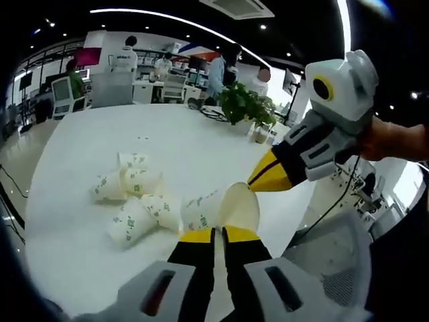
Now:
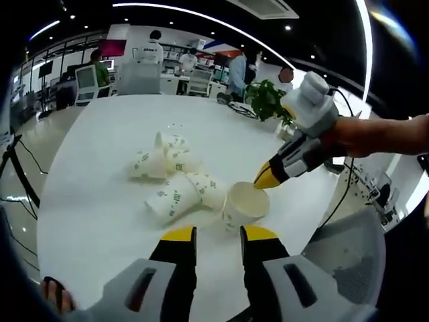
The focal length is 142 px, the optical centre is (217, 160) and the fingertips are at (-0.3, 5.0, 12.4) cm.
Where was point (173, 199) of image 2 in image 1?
[127, 225]
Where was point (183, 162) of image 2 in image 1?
[140, 183]
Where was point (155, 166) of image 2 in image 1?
[114, 189]
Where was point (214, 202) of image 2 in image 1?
[169, 224]
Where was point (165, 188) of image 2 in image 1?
[120, 214]
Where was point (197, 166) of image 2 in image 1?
[155, 185]
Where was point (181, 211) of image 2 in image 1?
[139, 234]
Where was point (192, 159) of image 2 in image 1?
[149, 179]
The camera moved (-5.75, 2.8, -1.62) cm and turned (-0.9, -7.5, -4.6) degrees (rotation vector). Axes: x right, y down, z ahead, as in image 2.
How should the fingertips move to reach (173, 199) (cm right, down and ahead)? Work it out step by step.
Same point in image 1: (127, 225)
Lens distortion: too large to triangulate
Depth by eye ≈ 21.4 cm
Right of the camera ≈ -7.1 cm
Down from the camera ≈ 6.2 cm
From the fingertips = (right, down, depth) - fingertips = (-7.1, 6.2, 21.4) - (-0.3, 5.0, 12.4) = (-6.8, 1.2, 9.0) cm
Between the fingers? no
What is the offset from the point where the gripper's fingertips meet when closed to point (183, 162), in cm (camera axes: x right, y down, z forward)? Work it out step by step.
Same point in image 1: (140, 183)
Lens distortion: too large to triangulate
Depth by eye ≈ 30.8 cm
Right of the camera ≈ -7.6 cm
Down from the camera ≈ 0.4 cm
From the fingertips = (right, down, depth) - fingertips = (-7.6, 0.4, 30.8) - (-0.3, 5.0, 12.4) = (-7.3, -4.6, 18.4) cm
Between the fingers? no
